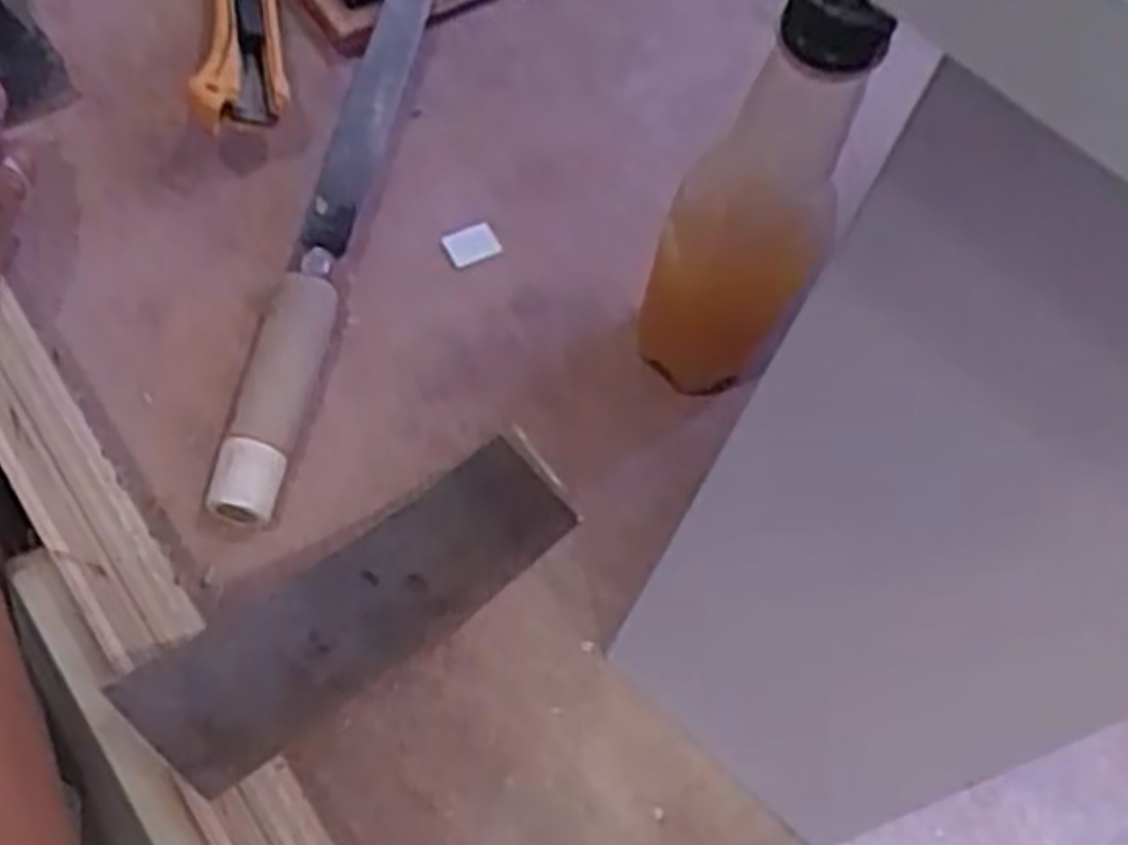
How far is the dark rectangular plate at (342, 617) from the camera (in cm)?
44.9
